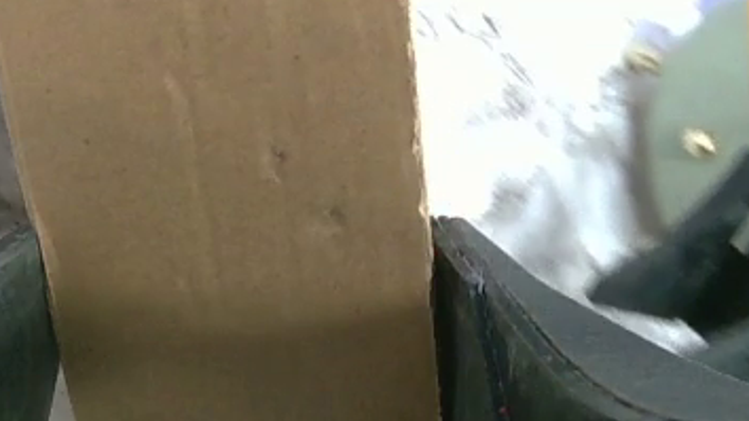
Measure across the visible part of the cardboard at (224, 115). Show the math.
Real size ≈ 5.7 cm
Opposite edges: (13, 135), (413, 99)
Size in pixels = sqrt((413 - 13)^2 + (135 - 99)^2) = 402 px
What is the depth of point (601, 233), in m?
0.587
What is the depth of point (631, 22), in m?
0.663
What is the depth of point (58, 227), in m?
0.121
